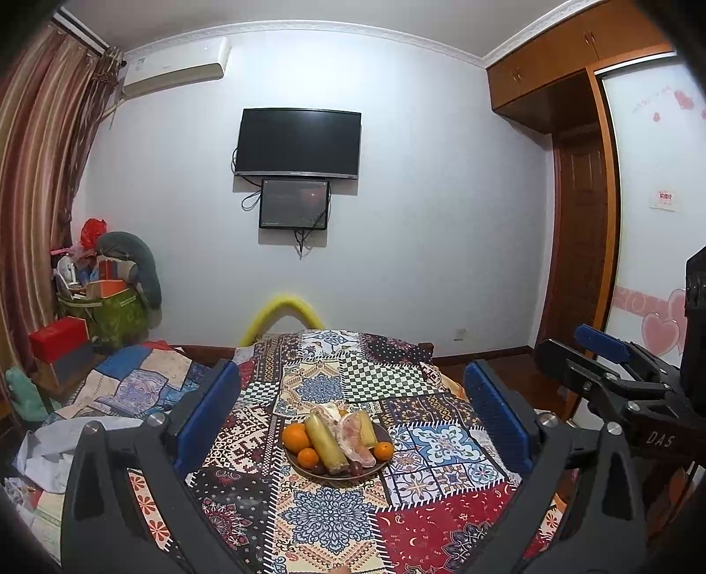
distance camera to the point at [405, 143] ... 1.570 m.
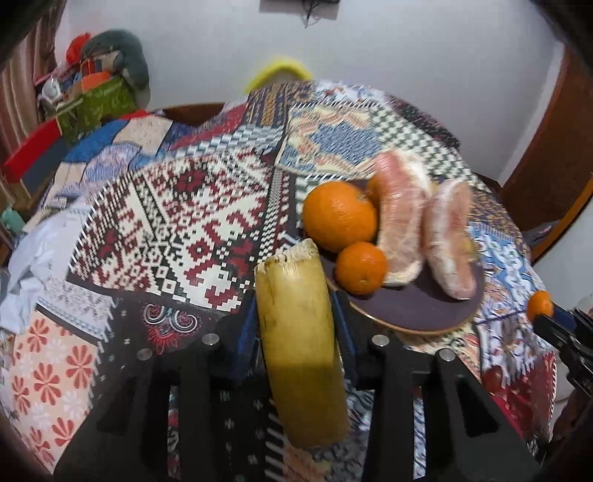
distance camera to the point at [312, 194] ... 0.170 m.
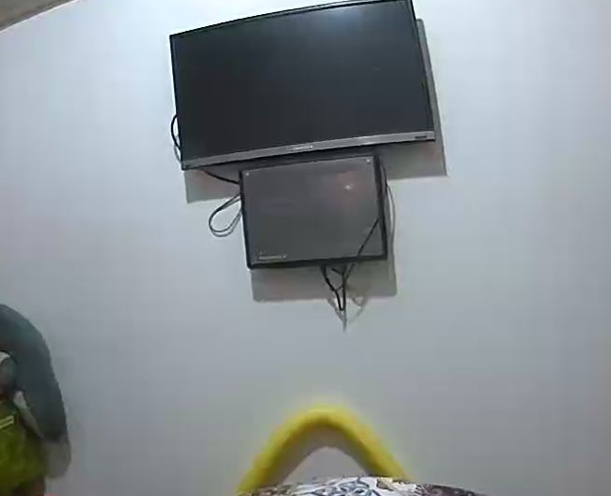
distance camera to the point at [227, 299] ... 1.697 m.
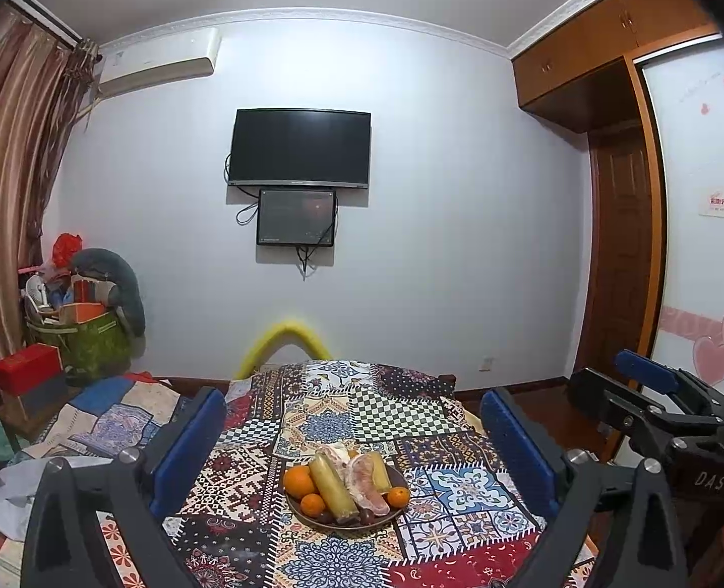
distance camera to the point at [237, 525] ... 0.316 m.
